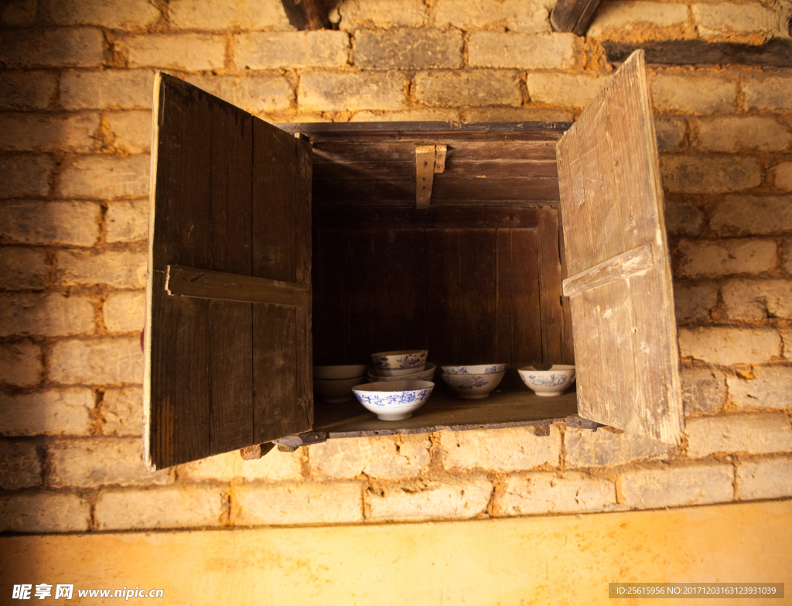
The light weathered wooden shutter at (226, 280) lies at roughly 80.3 centimeters from the camera.
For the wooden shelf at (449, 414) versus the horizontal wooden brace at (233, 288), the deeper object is the wooden shelf.
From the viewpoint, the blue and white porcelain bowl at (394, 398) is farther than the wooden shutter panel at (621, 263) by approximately 19.5 centimeters.
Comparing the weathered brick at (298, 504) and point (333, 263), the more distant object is point (333, 263).
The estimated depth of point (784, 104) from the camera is 126.8 centimeters.
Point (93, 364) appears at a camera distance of 114.5 centimeters.
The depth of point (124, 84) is 121.4 centimeters.
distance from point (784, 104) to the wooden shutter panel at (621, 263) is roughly 93.2 centimeters
